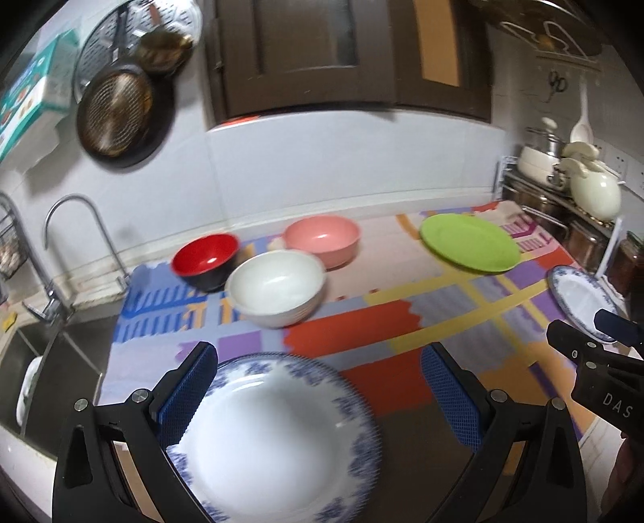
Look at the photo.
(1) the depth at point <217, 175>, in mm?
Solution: Approximately 410 mm.
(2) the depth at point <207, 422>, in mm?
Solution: Approximately 209 mm.
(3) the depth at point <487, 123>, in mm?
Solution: Approximately 488 mm.
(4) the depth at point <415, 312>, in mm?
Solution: Approximately 316 mm.
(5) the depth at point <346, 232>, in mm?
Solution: Approximately 433 mm.
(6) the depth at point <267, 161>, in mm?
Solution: Approximately 423 mm.
